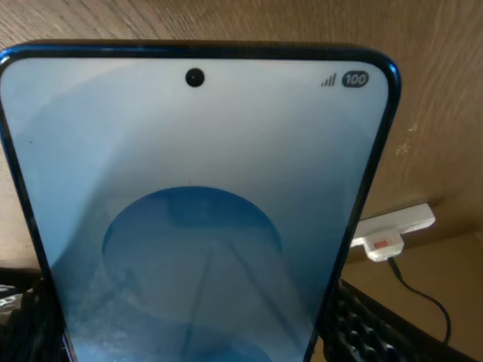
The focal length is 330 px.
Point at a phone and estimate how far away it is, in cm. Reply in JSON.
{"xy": [192, 149], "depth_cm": 6.7}
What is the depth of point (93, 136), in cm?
6.5
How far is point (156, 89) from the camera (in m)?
0.061
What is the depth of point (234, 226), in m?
0.077
